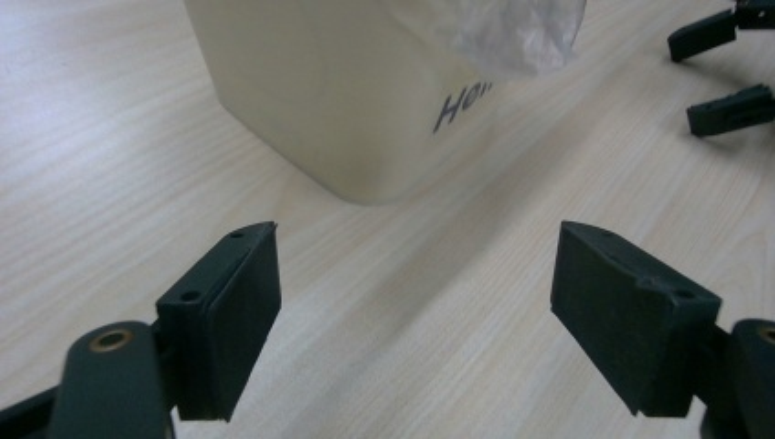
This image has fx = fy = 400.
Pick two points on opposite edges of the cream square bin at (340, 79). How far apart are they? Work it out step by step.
Actual size ≈ 15.5 cm
Edge pixels: (222, 101), (494, 101)
Size in pixels = 494 − 222 = 272 px
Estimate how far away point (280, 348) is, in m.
0.160
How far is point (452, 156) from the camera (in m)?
0.232
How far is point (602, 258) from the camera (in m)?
0.081
